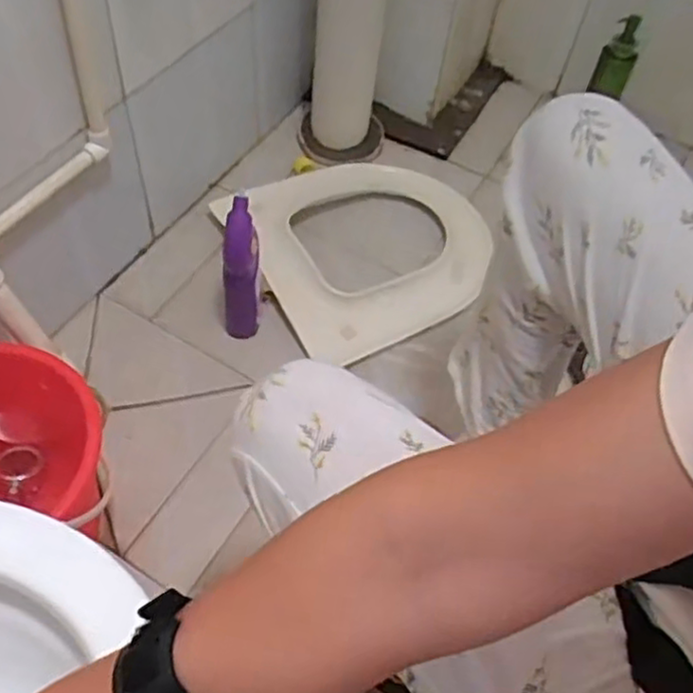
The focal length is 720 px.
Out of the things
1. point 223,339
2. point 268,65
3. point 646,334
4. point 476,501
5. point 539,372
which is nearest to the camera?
point 476,501

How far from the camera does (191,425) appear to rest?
3.261ft

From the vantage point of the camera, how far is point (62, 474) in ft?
3.077

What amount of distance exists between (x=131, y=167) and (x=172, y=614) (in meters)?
0.822

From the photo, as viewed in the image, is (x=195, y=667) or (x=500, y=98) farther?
(x=500, y=98)

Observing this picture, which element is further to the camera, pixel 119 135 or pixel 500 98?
pixel 500 98

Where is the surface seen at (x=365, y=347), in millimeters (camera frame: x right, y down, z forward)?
(29, 2, 1119)

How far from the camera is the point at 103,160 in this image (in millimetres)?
958

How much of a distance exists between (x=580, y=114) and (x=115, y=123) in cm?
60.7

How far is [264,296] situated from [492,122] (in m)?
0.700

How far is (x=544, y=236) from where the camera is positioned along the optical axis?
0.665 m

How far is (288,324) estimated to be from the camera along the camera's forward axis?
3.606ft

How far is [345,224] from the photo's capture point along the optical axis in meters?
1.280

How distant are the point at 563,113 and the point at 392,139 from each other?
33.34 inches

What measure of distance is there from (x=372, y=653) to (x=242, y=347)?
2.642ft

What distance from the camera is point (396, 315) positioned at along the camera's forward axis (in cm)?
113.8

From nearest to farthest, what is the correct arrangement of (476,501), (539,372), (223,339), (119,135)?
(476,501), (539,372), (119,135), (223,339)

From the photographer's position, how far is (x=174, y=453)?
963 mm

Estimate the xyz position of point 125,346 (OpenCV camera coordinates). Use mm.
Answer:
(-342, -1, 1094)

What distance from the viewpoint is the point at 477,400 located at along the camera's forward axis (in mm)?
808

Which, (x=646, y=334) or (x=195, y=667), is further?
(x=646, y=334)

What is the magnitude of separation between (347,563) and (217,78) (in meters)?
1.050

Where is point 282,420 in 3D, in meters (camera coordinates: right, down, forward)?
(-0.042, 0.048, 0.465)
